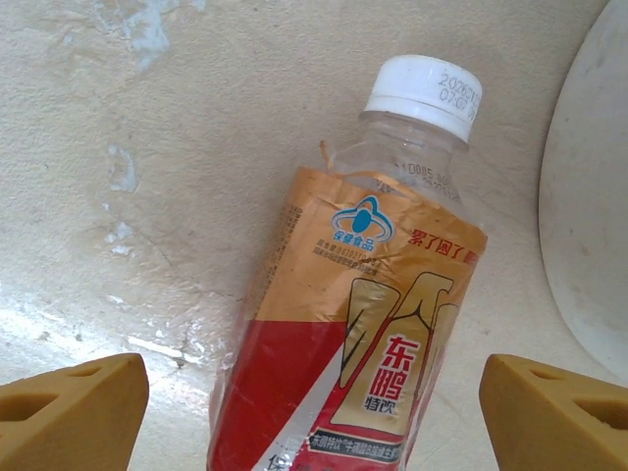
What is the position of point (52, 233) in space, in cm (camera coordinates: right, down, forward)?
(-8.4, 0.0, 12.4)

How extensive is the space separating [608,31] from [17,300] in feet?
0.72

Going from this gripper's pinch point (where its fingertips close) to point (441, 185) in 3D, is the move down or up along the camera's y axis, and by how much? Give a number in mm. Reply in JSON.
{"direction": "up", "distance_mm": 46}

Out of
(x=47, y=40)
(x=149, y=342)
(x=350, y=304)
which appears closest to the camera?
(x=350, y=304)

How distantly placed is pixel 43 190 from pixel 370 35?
11.8 centimetres

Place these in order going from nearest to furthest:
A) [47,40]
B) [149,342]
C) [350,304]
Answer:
[350,304]
[47,40]
[149,342]

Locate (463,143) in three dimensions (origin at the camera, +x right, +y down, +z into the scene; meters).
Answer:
(0.041, -0.024, 0.103)

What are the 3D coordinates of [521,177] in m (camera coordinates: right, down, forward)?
(0.084, -0.022, 0.154)

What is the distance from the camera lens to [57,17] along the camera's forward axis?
0.369 ft

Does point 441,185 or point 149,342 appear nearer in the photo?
point 441,185

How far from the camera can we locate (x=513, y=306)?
166mm

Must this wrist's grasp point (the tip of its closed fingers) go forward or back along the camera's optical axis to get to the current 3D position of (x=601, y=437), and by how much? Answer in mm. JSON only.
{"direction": "back", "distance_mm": 36}

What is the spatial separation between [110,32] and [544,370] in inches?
5.75

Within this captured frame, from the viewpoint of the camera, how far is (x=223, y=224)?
0.14 m

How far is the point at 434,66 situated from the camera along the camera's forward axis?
0.10 meters

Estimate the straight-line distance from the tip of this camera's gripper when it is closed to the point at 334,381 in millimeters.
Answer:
6

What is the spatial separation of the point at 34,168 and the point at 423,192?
117 mm

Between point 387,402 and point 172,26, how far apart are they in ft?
0.41

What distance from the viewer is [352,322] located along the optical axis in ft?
0.29

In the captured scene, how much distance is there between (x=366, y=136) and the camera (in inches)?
4.41

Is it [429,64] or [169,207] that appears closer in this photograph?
[429,64]

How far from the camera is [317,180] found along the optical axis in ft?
0.32

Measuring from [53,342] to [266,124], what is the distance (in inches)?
4.11

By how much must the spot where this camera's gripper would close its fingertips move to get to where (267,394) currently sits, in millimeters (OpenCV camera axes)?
(-11, 6, 0)

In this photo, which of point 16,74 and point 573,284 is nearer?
point 16,74

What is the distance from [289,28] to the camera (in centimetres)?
12.6

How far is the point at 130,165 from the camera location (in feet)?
0.41
